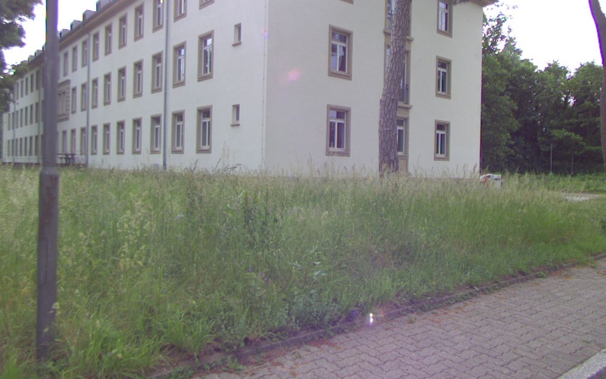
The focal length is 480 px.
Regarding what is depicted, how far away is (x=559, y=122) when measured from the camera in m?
64.5

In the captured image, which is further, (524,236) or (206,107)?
(206,107)

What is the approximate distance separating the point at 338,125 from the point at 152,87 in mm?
11460

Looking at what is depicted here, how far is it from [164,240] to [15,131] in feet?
221

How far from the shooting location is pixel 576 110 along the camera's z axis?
221 ft

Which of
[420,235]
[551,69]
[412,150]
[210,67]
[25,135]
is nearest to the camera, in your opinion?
[420,235]

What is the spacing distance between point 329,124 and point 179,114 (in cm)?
913

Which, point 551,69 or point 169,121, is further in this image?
point 551,69

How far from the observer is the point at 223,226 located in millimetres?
5411

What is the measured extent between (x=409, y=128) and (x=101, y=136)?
23038mm

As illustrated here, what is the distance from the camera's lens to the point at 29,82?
183 feet

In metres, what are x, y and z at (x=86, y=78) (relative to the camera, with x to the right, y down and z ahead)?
(-17.21, -8.48, 38.36)

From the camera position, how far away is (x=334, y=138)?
22.4 metres

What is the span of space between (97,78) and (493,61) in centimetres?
4163

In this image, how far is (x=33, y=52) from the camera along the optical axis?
58216 mm

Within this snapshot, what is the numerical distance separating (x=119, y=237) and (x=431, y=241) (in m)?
3.80

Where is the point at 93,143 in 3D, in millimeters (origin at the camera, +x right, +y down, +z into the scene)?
(-16397, -3502, 37952)

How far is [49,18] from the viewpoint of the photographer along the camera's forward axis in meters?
2.92

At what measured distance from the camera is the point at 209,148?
23304mm

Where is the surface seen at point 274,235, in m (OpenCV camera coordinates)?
(-0.31, 0.47, 5.22)

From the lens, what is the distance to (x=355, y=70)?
22.9 m

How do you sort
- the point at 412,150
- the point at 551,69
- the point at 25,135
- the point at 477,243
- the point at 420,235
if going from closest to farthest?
the point at 420,235
the point at 477,243
the point at 412,150
the point at 25,135
the point at 551,69

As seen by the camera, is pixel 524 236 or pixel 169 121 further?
pixel 169 121
